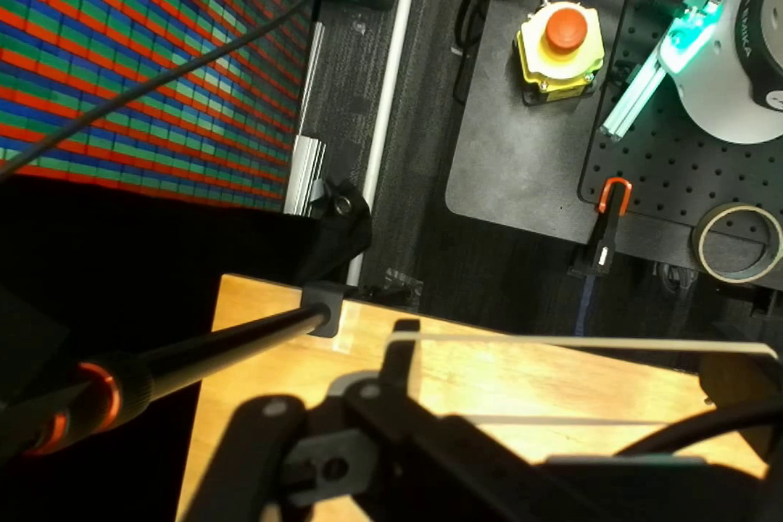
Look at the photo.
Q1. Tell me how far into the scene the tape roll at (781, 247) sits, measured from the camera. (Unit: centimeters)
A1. 55.2

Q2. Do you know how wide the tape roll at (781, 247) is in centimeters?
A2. 8.9

